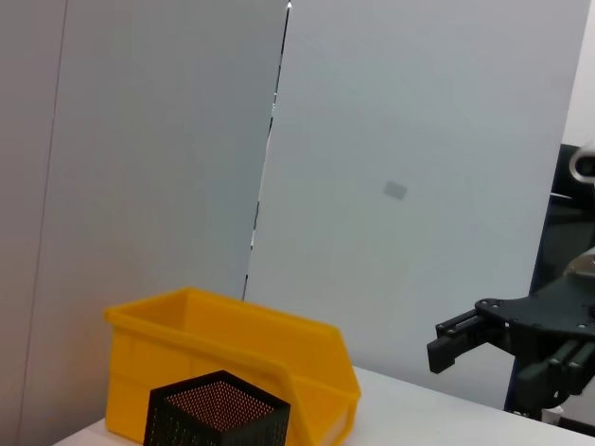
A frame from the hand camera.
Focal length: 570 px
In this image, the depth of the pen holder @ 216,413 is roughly 45 cm.
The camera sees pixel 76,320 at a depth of 56 cm.
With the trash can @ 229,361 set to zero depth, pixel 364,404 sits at 22 cm.
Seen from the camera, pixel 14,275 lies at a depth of 48 cm.
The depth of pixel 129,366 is 52 cm.
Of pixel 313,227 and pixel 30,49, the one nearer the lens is pixel 30,49.
